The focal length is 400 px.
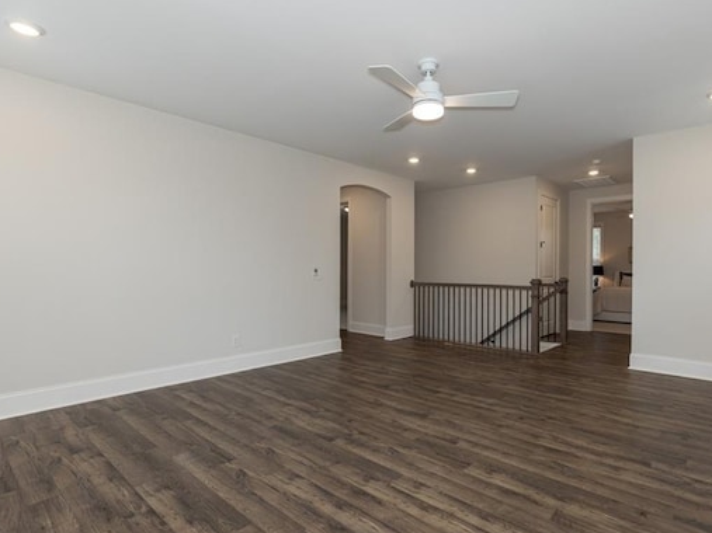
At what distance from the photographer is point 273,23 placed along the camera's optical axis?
101 inches

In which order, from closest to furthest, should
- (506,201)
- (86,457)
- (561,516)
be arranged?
1. (561,516)
2. (86,457)
3. (506,201)

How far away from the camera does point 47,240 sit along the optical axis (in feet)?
12.0

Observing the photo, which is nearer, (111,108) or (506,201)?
(111,108)

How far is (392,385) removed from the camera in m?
4.10

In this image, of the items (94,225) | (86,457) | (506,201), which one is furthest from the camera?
(506,201)

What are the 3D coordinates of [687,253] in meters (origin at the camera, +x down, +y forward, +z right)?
(-0.15, 4.14, 3.66)

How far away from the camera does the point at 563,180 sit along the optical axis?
682 cm

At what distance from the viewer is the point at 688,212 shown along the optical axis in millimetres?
4140

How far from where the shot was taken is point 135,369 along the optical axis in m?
4.10

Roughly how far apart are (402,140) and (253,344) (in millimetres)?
3015

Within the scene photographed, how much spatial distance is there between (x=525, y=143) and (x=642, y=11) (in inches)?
103

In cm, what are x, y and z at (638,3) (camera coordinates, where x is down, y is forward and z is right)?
(-149, 216, 160)

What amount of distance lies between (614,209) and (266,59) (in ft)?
33.6

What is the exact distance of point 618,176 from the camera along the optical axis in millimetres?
6326

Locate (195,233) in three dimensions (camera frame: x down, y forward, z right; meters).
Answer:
(-0.35, 4.49, -1.69)

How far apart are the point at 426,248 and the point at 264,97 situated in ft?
17.1

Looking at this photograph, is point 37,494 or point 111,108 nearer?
point 37,494

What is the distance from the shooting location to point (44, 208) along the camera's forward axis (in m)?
3.65

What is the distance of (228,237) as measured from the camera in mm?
4741

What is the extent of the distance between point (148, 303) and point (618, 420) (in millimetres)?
4346

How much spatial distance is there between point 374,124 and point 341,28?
1.70 meters

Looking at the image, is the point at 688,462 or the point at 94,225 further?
the point at 94,225
